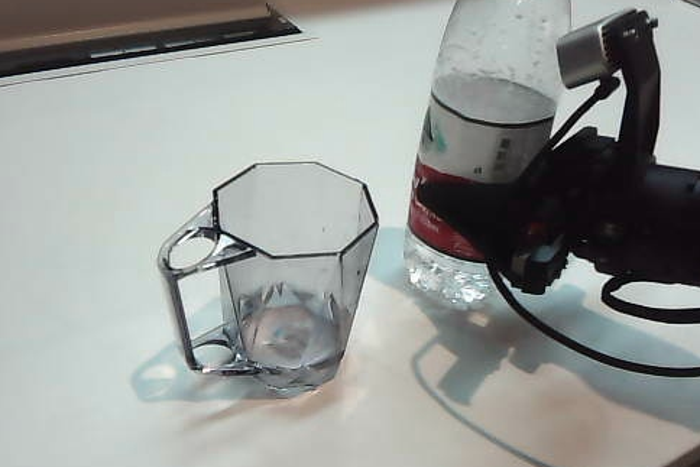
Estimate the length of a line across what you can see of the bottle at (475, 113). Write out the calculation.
Real size ≈ 6.2 cm
Opposite edges: (430, 102), (550, 132)
Size in pixels = √((550 - 430)² + (132 - 102)²) = 124 px
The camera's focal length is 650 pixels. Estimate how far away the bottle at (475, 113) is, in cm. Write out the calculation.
Distance = focal length × real size / size in pixels = 650 × 6.2 / 124 = 32.5 cm
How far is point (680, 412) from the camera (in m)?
0.37
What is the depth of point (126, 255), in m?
0.43
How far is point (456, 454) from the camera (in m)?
0.34
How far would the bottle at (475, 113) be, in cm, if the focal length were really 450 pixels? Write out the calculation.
Distance = focal length × real size / size in pixels = 450 × 6.2 / 124 = 22.5 cm
